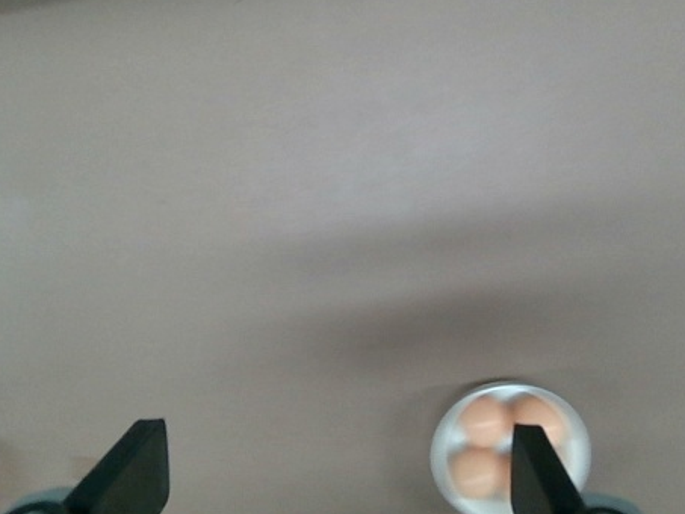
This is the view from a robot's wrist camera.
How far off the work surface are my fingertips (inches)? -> approximately 14.0 inches
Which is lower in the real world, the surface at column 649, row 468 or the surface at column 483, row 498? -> the surface at column 649, row 468
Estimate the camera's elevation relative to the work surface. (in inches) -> approximately 20.2 inches
